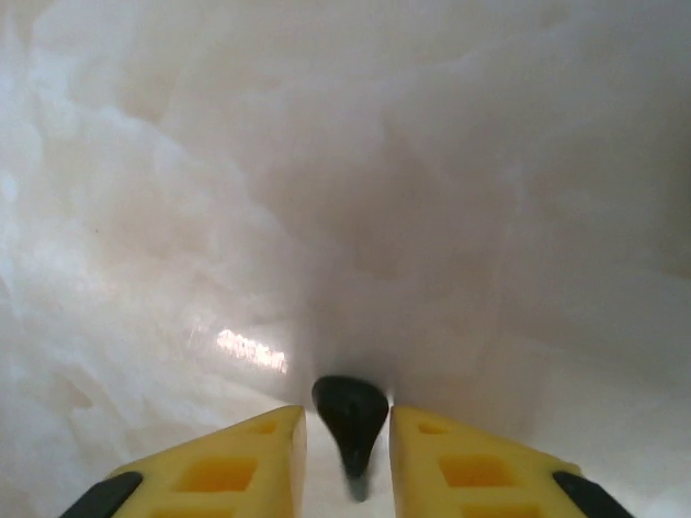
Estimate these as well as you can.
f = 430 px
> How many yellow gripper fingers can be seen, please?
Two
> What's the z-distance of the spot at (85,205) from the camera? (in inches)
3.9 in
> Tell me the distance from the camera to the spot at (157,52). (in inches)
3.4 in
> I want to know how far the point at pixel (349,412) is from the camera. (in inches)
3.5 in
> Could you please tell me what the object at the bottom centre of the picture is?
A small, shiny black teardrop-shaped object
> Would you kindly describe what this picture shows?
Two yellow gripper fingers with black parts are on either side of a small, glossy black tapered object, above a shiny, cream-coloured marbled surface.
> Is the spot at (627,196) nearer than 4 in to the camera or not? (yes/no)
yes
